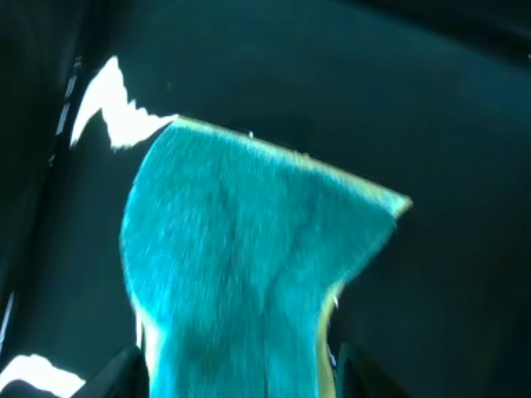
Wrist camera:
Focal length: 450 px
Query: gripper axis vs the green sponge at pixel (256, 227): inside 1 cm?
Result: no
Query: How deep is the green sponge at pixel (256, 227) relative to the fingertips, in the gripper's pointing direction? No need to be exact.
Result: roughly 3 cm
